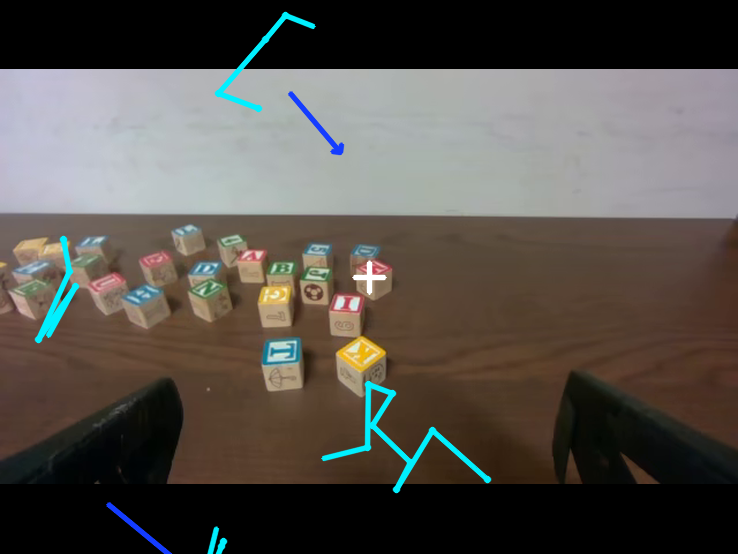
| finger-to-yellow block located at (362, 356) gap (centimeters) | 20.9 |
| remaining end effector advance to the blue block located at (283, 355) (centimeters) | 17.7 |
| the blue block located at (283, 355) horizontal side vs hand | left |
